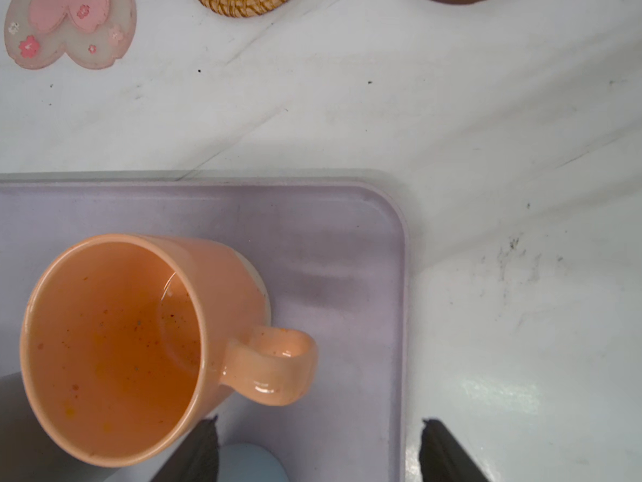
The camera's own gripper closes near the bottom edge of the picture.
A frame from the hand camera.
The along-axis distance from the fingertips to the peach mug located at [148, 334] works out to 11.4 centimetres.
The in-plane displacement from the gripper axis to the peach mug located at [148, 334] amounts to 10.7 centimetres left and 6.1 centimetres down.
